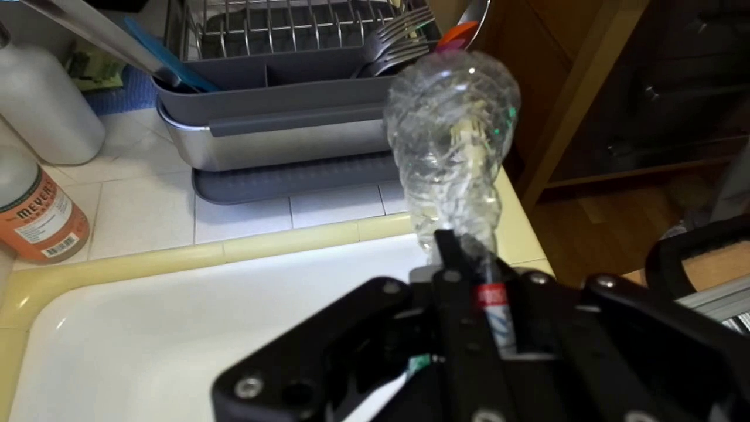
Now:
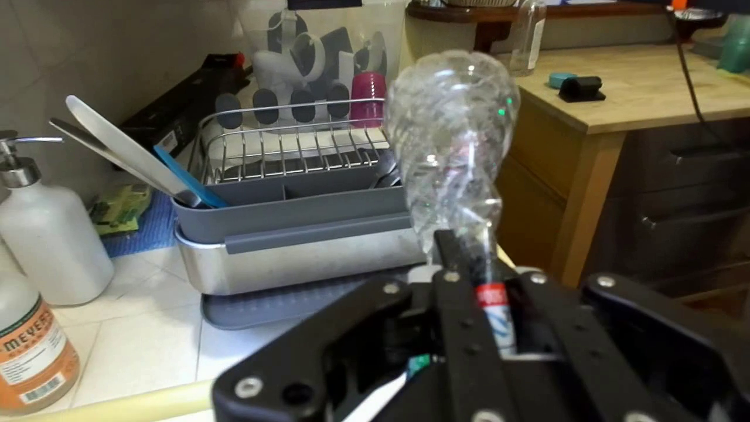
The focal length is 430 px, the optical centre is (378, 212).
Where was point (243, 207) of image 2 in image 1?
[225, 93]
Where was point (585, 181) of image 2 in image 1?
[596, 45]
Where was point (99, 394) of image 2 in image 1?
[111, 250]
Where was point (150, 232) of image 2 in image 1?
[135, 90]
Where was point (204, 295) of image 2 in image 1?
[194, 169]
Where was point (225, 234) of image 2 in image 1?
[209, 117]
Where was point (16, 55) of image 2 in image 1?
out of view
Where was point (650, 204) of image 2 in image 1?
[658, 74]
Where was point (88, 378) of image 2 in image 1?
[99, 235]
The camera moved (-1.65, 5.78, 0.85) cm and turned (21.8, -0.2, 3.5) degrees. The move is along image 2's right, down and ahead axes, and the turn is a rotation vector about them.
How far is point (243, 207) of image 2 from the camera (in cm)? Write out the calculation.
Same point in image 1: (225, 93)
Lens distortion: small
Without the rotation = (225, 93) rotated by (-21.8, 0.2, -3.5) degrees = (229, 269)
Parallax in y = 269 - 207 = 62 px
Pixels from centre = 269 - 212 = 57 px
Depth = (focal length * move down - pixels from centre * move ahead) / parallax = (430 * 5.78 - 57 * 0.85) / 62 = (2485.4 - 48.45) / 62 = 2436.95 / 62 = 39.3 cm
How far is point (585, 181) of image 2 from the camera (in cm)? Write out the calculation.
Same point in image 1: (596, 45)
Lens distortion: small
Without the rotation = (596, 45) rotated by (-21.8, 0.2, -3.5) degrees = (577, 204)
Parallax in y = 204 - 181 = 23 px
Pixels from centre = 204 - 212 = -8 px
Depth = (focal length * move down - pixels from centre * move ahead) / parallax = (430 * 5.78 - (-8) * 0.85) / 23 = (2485.4 - (-6.8)) / 23 = 2492.2 / 23 = 108.4 cm
